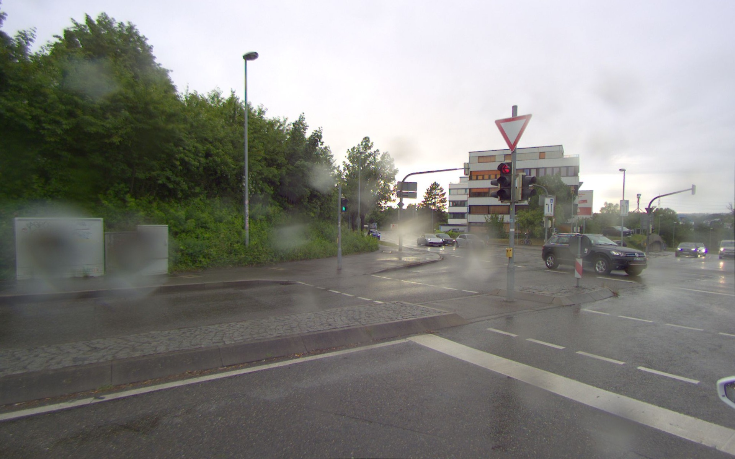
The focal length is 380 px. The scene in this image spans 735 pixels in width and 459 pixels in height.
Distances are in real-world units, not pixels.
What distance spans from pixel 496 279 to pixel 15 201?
596 inches

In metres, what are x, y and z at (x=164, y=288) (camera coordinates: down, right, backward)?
(1.33, -5.03, -9.21)

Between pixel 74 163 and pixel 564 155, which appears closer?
pixel 74 163

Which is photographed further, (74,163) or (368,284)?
(74,163)

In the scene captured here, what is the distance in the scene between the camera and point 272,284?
412 inches

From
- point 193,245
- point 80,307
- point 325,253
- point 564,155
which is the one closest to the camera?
point 80,307

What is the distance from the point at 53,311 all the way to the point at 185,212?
5573 mm

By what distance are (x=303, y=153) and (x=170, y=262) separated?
12.0m

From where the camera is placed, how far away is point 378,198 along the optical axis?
1853 inches

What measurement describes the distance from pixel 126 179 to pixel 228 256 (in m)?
5.01

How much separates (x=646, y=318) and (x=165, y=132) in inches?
621

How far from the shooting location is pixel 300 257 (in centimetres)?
1771

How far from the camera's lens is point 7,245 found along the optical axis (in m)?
9.51

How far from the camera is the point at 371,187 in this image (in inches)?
1798

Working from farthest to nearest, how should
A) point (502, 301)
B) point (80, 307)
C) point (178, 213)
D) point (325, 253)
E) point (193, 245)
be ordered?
1. point (325, 253)
2. point (178, 213)
3. point (193, 245)
4. point (80, 307)
5. point (502, 301)

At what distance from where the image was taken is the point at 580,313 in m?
9.99

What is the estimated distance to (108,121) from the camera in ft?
40.9

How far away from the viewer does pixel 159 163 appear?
1424 centimetres

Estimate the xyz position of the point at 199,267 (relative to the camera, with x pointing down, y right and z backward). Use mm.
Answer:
(1138, -5734, -12622)

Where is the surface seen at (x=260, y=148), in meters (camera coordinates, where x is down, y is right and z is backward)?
(-3.95, -5.36, -18.40)

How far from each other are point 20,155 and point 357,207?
36820 mm

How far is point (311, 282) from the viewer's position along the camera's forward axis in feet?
36.4

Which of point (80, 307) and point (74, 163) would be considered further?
point (74, 163)
